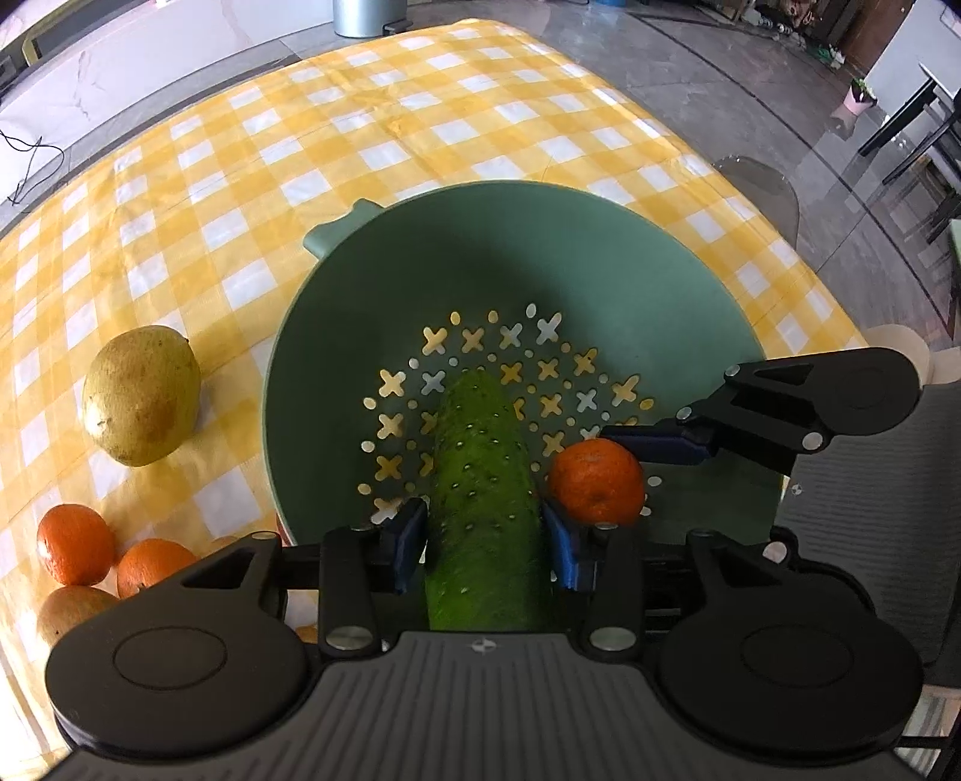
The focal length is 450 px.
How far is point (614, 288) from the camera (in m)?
0.211
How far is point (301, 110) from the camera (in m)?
0.293
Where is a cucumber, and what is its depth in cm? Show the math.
Position in the image: (487, 481)
Opposite edges: (430, 500), (538, 500)
Size in the image = 538 - 430 = 108 px
True size ≈ 3.3 cm
Depth = focal length * true size / size in the image = 450 * 3.3 / 108 = 13.8 cm
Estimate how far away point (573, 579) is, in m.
0.099
